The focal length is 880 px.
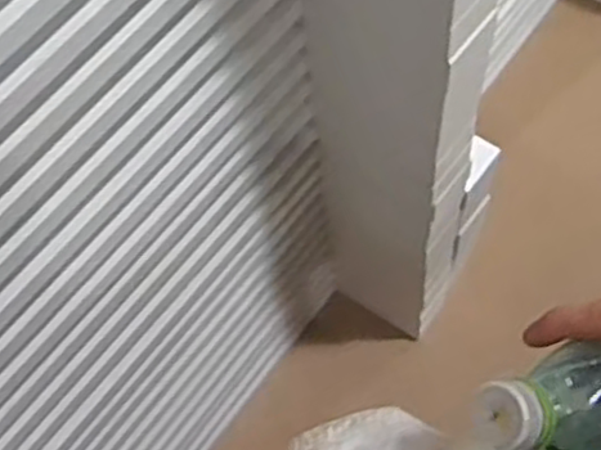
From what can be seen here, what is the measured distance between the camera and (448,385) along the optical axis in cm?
80.3

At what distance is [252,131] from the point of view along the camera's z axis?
53.0 centimetres

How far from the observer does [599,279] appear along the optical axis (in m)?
0.91

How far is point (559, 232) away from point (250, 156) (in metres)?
0.51

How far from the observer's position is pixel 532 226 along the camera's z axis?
3.113 ft

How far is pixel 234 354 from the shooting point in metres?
0.72

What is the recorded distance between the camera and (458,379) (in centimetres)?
81.0

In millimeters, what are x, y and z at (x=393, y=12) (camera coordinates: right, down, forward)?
(48, -108, 455)

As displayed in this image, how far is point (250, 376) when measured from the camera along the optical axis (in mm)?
774

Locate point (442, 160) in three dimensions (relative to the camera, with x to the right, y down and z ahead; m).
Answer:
(0.086, -0.039, 0.536)

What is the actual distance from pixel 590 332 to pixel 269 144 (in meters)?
0.25

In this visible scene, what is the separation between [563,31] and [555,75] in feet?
0.16

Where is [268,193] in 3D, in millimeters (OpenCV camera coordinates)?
(-21, -21, 596)

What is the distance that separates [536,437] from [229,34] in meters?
0.26

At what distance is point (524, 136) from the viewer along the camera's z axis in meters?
0.99

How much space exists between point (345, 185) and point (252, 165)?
0.11 m

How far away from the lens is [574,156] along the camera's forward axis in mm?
959
